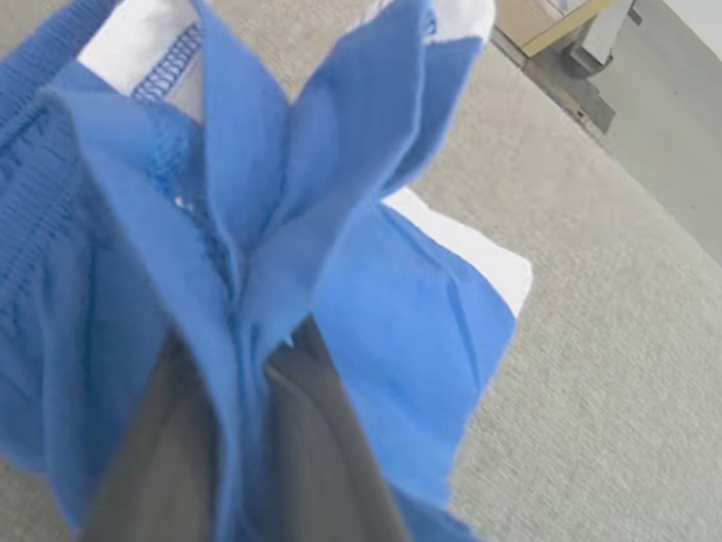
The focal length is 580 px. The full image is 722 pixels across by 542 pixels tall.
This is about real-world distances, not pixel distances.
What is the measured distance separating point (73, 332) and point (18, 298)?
1.8 centimetres

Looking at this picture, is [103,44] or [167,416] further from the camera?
[103,44]

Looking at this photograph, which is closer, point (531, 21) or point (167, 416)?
point (167, 416)

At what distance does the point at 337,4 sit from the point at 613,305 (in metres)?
0.179

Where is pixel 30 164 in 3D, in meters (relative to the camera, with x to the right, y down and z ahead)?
(-0.079, -0.025, 0.127)

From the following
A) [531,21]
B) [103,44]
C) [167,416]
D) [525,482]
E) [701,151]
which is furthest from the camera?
[701,151]

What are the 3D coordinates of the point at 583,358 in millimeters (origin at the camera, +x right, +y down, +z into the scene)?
(89, 35, 271)

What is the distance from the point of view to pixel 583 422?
26.3 cm

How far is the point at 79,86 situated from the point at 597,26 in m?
0.824

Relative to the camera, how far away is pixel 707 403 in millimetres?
309

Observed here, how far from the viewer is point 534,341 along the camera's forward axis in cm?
25.9

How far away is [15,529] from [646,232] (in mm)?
299

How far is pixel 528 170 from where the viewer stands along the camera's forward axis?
28.3cm

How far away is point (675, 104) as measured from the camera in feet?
3.130

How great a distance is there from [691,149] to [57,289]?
1.014 m

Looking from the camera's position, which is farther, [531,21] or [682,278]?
[531,21]

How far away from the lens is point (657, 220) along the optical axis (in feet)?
1.086

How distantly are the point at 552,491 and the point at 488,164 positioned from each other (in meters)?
0.131

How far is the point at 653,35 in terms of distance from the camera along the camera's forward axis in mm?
934

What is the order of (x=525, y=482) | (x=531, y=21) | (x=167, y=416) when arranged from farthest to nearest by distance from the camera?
1. (x=531, y=21)
2. (x=525, y=482)
3. (x=167, y=416)

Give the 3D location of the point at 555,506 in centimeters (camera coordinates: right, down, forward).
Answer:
(7.0, 8.7, 24.7)

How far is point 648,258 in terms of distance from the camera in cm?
31.4

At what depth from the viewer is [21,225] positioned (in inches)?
4.98
